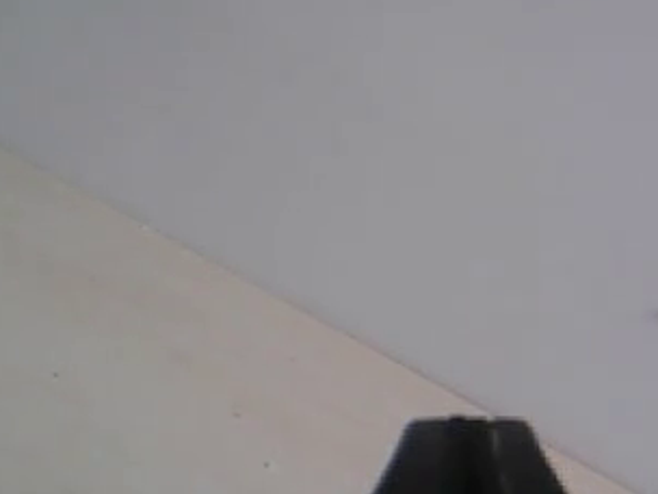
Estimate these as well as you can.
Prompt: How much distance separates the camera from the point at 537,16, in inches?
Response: 23.0 in.

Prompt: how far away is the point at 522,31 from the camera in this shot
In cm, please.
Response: Roughly 59.0 cm.

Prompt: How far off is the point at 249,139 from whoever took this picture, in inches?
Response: 26.3 in from the camera.

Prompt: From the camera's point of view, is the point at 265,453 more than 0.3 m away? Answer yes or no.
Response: yes

